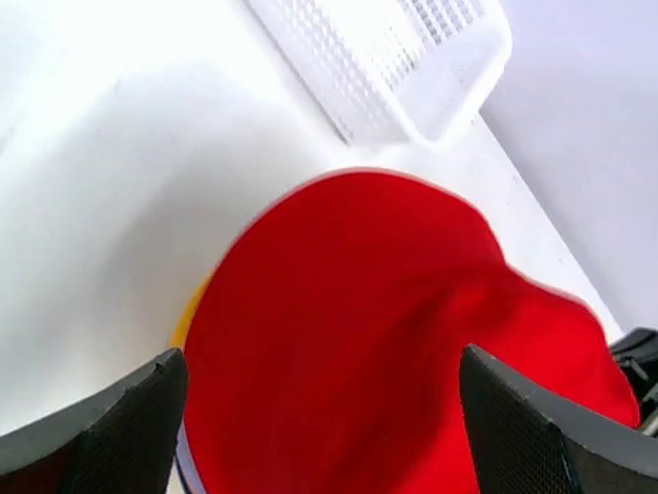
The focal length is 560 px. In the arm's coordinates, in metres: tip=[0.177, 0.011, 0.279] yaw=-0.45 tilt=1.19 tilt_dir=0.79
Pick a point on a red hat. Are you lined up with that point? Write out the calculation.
Red hat: at (338, 316)
Going straight down, the gripper lands at: (54, 384)
Offset right in the picture ≈ 0.054 m
Offset up in the picture ≈ 0.023 m
Picture right, in the arm's axes = (cos(yaw), sin(yaw)) = (cos(-0.45), sin(-0.45)) = (0.900, -0.435)
Picture up, in the arm's axes = (-sin(yaw), cos(yaw)) = (0.435, 0.900)
Move = offset right × picture right + offset up × picture up = 0.054 × (0.900, -0.435) + 0.023 × (0.435, 0.900) = (0.059, -0.003) m
Goal = tip + move = (0.177, 0.011) + (0.059, -0.003) = (0.236, 0.008) m
Length of the move = √(0.059² + (-0.003)²) = 0.059 m
Lined up (within 0.02 m)? 0.059 ≥ 0.02, so no
